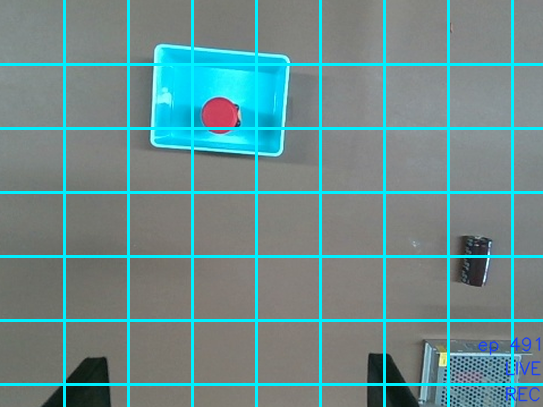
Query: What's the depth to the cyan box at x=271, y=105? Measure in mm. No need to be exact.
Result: Close to 542 mm.
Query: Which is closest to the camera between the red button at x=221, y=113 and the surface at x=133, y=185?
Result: It looks like the red button at x=221, y=113 is nearer.
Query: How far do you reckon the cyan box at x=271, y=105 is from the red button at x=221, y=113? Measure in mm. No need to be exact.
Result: approx 100 mm
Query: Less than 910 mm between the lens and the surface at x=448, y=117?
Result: yes
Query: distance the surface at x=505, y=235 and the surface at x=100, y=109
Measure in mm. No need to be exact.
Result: It's about 544 mm.
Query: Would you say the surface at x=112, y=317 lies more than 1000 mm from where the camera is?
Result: no
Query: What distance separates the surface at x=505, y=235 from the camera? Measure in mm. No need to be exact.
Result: Somewhere near 581 mm.
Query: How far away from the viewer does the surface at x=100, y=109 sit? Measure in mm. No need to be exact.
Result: Around 532 mm.
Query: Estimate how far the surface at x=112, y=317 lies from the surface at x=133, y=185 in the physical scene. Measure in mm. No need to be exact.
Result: It comes to 176 mm.
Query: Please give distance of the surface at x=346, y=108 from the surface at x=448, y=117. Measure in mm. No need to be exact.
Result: Around 131 mm.
